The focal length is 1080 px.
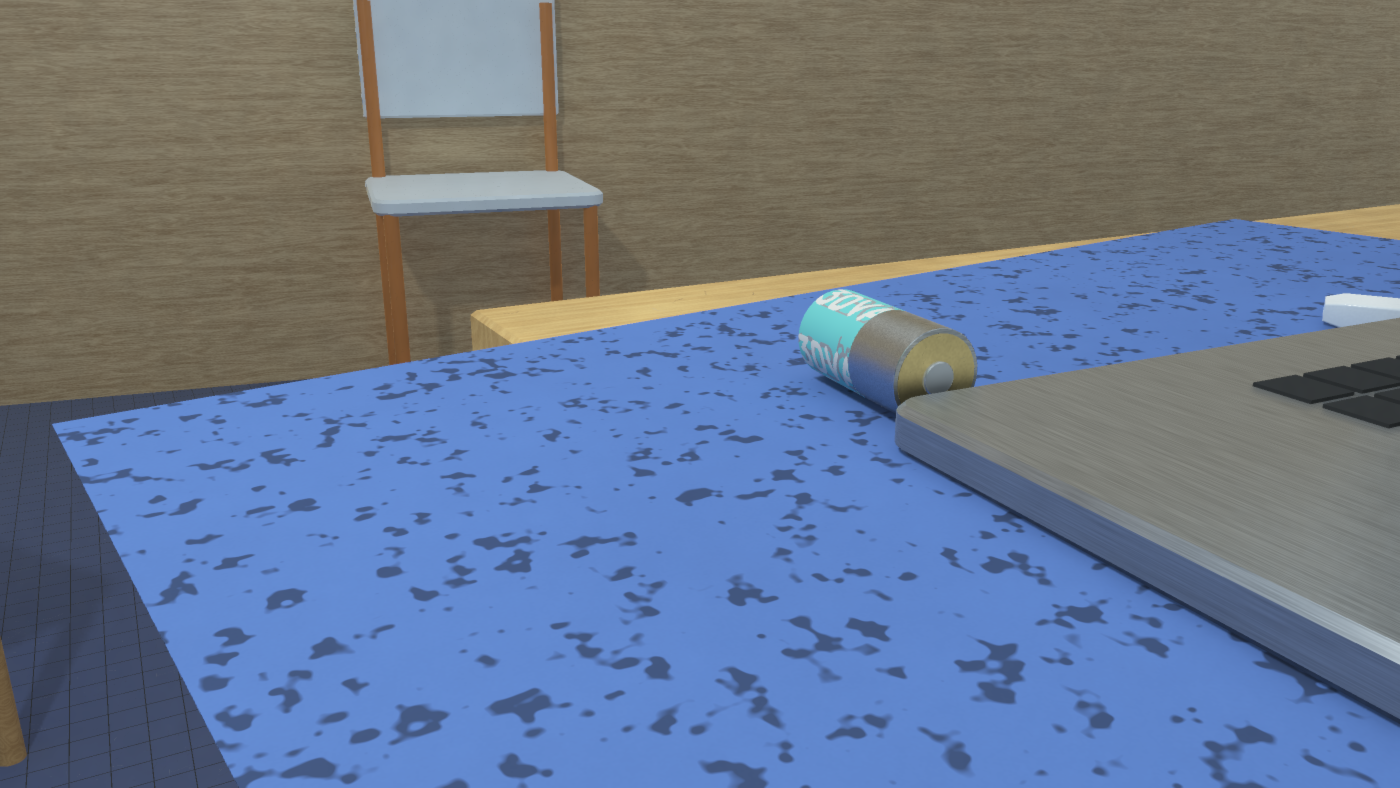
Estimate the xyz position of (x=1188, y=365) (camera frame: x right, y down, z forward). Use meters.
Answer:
(0.131, -0.008, 0.290)

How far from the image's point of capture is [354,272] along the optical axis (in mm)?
2448

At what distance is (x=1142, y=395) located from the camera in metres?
0.265

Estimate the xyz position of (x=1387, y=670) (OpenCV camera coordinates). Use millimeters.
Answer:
(99, 40, 155)

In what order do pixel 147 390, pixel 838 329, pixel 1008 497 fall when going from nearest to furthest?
pixel 1008 497
pixel 838 329
pixel 147 390

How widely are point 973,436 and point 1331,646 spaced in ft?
0.286

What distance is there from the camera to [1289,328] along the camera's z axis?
376 millimetres

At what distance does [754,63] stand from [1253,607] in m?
2.568

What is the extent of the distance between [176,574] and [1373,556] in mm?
212

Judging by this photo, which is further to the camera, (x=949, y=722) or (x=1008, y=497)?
(x=1008, y=497)

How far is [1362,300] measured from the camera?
37.7 centimetres

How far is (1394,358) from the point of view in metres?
0.297

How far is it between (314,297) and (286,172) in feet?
0.921

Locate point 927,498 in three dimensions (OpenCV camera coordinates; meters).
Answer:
(0.049, 0.023, 0.235)

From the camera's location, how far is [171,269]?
7.626ft

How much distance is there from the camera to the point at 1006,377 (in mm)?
320

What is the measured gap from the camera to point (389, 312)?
2421 mm

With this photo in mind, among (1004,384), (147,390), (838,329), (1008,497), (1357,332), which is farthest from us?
(147,390)

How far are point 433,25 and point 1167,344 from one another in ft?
7.214

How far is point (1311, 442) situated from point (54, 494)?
2.037 meters

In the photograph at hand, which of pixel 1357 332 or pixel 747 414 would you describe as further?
pixel 1357 332

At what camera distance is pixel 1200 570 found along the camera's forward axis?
0.600 feet

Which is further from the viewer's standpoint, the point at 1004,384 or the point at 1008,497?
the point at 1004,384
